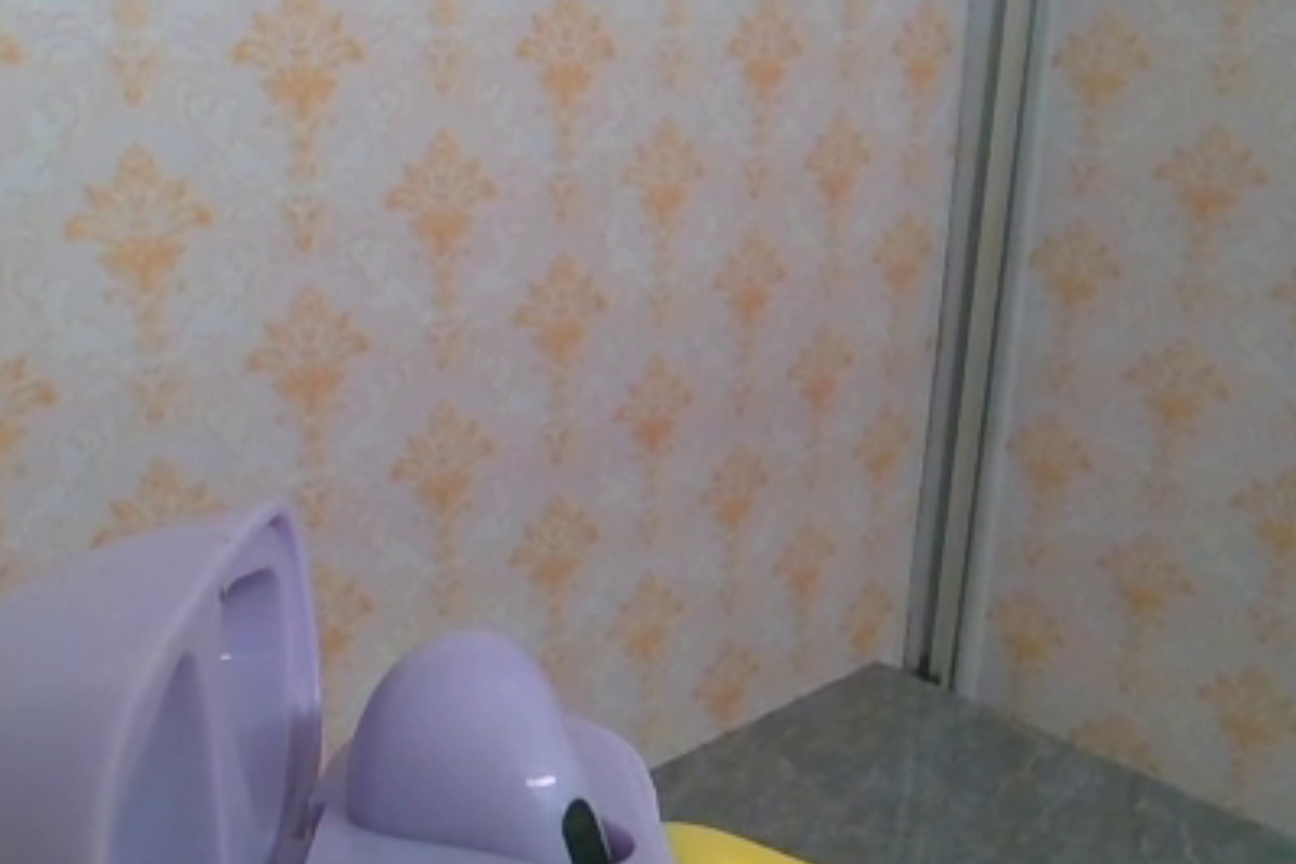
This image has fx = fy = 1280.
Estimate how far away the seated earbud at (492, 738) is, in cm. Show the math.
Physical size: about 1.2 cm
Edges: (471, 845), (511, 644)
Size in pixels = sqrt((511 - 471)^2 + (845 - 644)^2) = 205 px
Depth = focal length * physical size / size in pixels = 1280 * 1.2 / 205 = 7.5 cm
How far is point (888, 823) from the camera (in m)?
0.70
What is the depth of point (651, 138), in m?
0.64
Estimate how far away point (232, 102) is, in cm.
49.8
